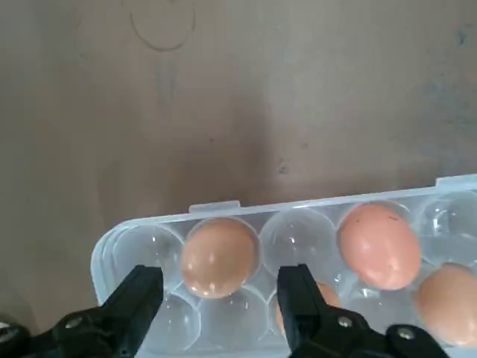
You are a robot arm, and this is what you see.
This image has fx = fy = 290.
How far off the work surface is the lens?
7.7 inches
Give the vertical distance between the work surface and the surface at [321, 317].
4.4 inches
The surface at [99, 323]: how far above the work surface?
4.6 inches
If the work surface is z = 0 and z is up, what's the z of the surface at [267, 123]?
0.0 inches
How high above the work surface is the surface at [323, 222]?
0.9 inches
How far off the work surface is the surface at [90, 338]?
4.9 inches
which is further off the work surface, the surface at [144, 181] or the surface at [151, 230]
the surface at [151, 230]
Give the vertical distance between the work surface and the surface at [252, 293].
0.8 inches
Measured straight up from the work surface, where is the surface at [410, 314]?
1.0 inches
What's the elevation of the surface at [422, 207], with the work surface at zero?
0.9 inches
